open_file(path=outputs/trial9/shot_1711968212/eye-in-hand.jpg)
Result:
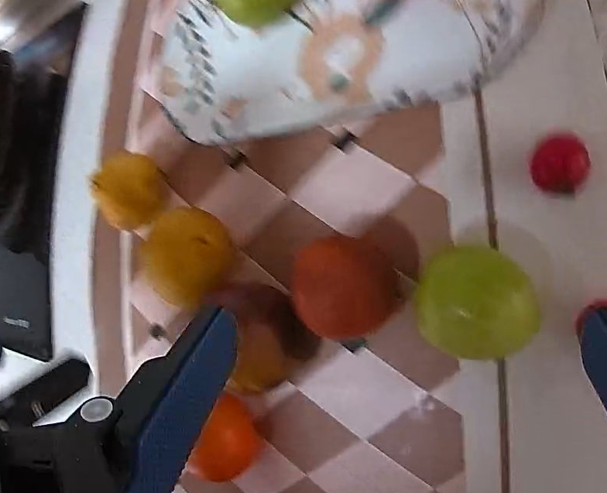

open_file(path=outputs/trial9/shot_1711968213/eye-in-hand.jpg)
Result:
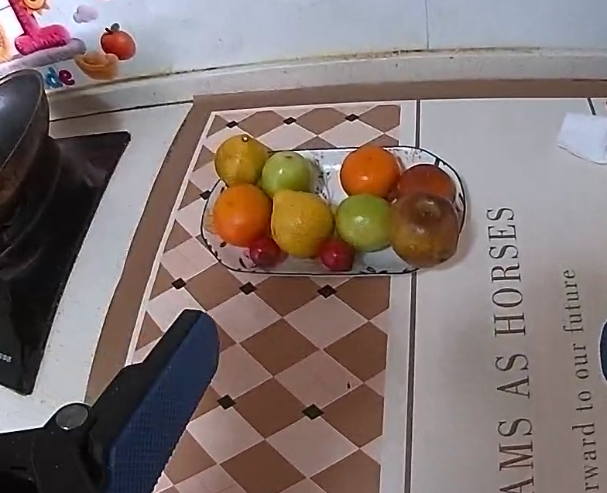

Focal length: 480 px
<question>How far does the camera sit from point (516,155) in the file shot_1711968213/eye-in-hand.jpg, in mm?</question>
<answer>494 millimeters</answer>
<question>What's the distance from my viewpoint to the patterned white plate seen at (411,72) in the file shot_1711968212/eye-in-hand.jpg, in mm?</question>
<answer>256 millimeters</answer>
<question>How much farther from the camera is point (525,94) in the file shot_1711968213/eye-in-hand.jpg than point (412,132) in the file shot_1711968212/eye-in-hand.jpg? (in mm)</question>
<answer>275 millimeters</answer>
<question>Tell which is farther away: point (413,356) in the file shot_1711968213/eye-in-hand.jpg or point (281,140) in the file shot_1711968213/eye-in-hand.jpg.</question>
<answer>Point (281,140) in the file shot_1711968213/eye-in-hand.jpg</answer>
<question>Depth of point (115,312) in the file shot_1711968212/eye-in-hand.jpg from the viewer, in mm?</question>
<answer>387 millimeters</answer>
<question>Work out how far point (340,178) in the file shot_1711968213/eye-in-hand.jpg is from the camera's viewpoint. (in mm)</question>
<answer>486 millimeters</answer>
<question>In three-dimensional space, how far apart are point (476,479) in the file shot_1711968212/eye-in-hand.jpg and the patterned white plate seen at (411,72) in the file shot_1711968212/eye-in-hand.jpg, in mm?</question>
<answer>236 millimeters</answer>
